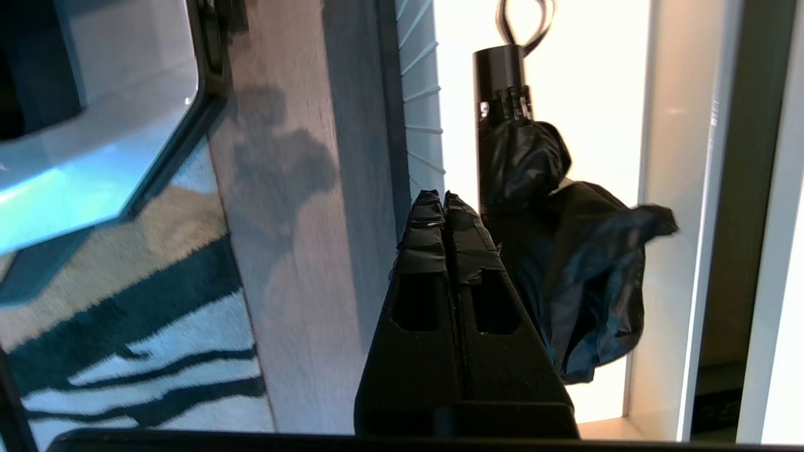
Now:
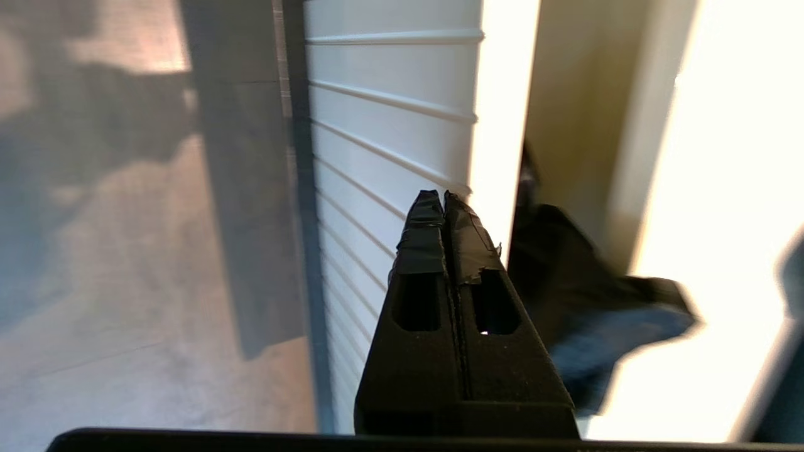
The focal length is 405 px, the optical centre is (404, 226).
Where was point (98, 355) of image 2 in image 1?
[344, 316]
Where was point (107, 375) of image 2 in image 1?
[347, 333]
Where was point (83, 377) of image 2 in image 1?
[334, 331]
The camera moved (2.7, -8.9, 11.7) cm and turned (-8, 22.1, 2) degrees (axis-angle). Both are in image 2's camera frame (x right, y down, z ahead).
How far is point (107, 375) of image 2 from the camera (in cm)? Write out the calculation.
Same point in image 1: (347, 333)
Lens distortion: small
With the camera's turn undone = (347, 333) rotated by (8, -22.1, -2) degrees = (177, 289)
Shift in y = 289 - 375 = -86 px
Pixels from centre = 289 - 226 = 63 px
Depth = (focal length * move down - pixels from centre * move ahead) / shift = (405 * (-8.9) - 63 * 11.7) / (-86) = (-3604.5 - 737.1) / (-86) = -4341.6 / (-86) = 50.5 cm
